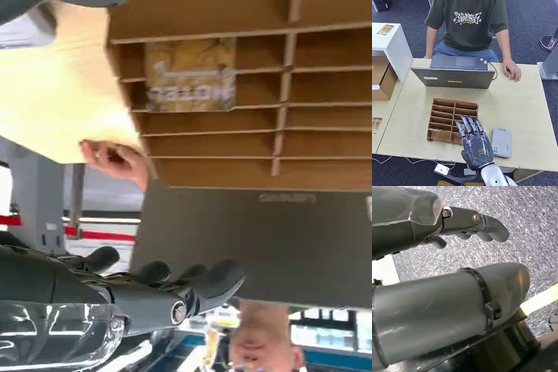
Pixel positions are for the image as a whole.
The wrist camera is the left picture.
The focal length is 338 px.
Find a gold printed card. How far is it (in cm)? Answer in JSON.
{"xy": [189, 74], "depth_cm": 21.4}
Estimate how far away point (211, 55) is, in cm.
20.8
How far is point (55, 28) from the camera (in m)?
0.30
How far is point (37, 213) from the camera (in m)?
1.47
